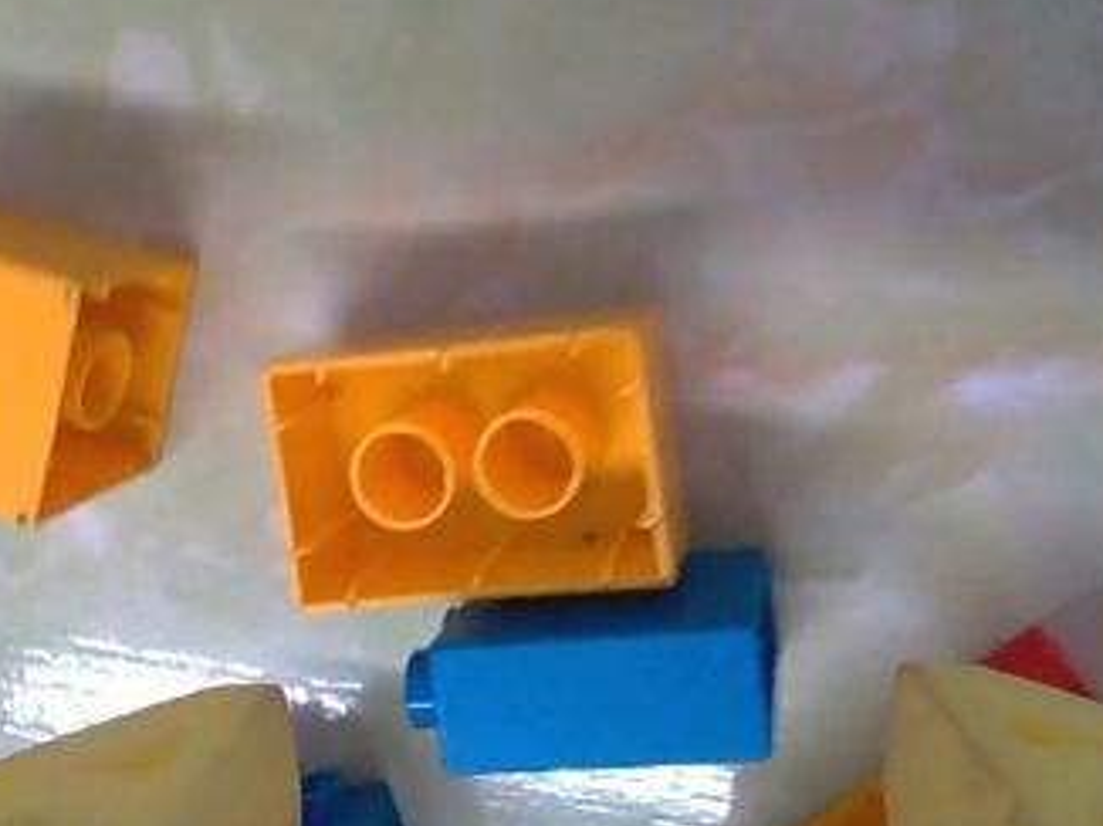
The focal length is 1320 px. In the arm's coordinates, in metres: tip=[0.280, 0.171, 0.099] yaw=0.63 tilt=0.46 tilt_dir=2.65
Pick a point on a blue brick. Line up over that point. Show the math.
Blue brick: at (597, 661)
Spot straight below the gripper: (719, 478)
Offset right in the image ≈ -0.011 m
Offset up in the image ≈ -0.014 m
Image right, in the arm's axes = (cos(yaw), sin(yaw)) = (cos(0.63), sin(0.63)) = (0.808, 0.589)
Image up, in the arm's axes = (-sin(yaw), cos(yaw)) = (-0.589, 0.808)
Move = offset right × image right + offset up × image up = -0.011 × (0.808, 0.589) + (-0.014) × (-0.589, 0.808) = (-0.001, -0.018) m
Goal = tip + move = (0.280, 0.171) + (-0.001, -0.018) = (0.279, 0.153) m
Length of the move = √((-0.001)² + (-0.018)²) = 0.018 m
Lined up to begin with (within 0.02 m)? 0.018 < 0.02, so yes
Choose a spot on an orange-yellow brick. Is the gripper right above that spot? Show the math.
Orange-yellow brick: at (471, 465)
Spot straight below the gripper: (719, 478)
Offset right in the image ≈ -0.029 m
Offset up in the image ≈ 0.005 m
Image right, in the arm's axes = (cos(yaw), sin(yaw)) = (cos(0.63), sin(0.63)) = (0.808, 0.589)
Image up, in the arm's axes = (-sin(yaw), cos(yaw)) = (-0.589, 0.808)
Move = offset right × image right + offset up × image up = -0.029 × (0.808, 0.589) + 0.005 × (-0.589, 0.808) = (-0.026, -0.013) m
Goal = tip + move = (0.280, 0.171) + (-0.026, -0.013) = (0.254, 0.158) m
Length of the move = √((-0.026)² + (-0.013)²) = 0.029 m
Lined up (within 0.02 m)? 0.029 ≥ 0.02, so no
